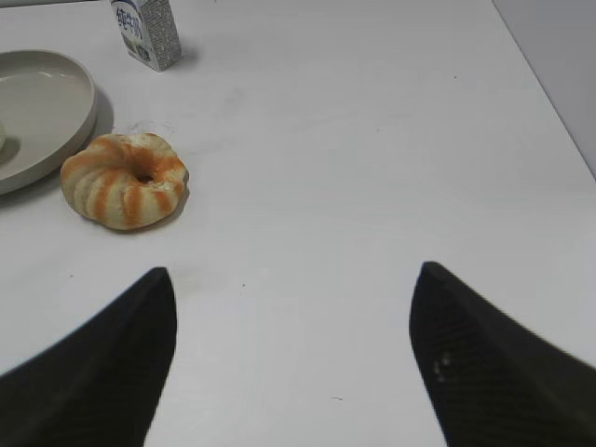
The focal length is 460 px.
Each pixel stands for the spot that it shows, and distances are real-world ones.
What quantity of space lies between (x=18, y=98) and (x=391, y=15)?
45.1 centimetres

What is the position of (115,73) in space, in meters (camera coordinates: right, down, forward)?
(-0.223, -0.161, 0.553)

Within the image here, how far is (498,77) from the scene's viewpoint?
1.577 ft

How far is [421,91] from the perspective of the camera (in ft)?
1.575

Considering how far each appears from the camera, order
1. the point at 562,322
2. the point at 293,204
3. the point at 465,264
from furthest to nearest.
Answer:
the point at 293,204
the point at 465,264
the point at 562,322

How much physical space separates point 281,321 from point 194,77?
32.0 cm

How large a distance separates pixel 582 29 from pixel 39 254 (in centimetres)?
51.7

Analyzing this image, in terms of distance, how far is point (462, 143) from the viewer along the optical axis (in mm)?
431

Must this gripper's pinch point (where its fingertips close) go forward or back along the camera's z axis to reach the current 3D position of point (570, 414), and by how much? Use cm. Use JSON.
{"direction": "back", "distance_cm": 5.9}

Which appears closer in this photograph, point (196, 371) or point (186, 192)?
point (196, 371)

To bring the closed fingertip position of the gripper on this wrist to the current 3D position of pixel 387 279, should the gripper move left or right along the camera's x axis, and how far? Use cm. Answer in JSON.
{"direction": "right", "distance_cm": 7.0}

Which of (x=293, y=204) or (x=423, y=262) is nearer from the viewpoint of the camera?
(x=423, y=262)

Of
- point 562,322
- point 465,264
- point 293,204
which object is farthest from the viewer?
point 293,204

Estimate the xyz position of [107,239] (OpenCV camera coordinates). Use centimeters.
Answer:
(-17.2, 3.0, 41.1)

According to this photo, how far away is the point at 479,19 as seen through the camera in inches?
21.42

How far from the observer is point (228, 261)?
15.17 inches

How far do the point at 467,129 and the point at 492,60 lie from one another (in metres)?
0.114

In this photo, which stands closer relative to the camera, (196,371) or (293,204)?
(196,371)

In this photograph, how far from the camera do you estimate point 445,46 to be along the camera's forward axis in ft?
1.711

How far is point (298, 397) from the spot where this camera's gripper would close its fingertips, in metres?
0.223

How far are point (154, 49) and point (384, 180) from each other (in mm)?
303

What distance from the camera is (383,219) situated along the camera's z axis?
0.391 meters

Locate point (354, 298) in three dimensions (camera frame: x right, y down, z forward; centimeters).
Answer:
(4.2, 7.1, 35.3)

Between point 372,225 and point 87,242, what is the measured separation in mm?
254

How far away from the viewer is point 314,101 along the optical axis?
0.488 m

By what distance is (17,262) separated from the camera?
0.411m

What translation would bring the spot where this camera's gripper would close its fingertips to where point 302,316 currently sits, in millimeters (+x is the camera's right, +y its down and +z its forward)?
(3, 58, 228)
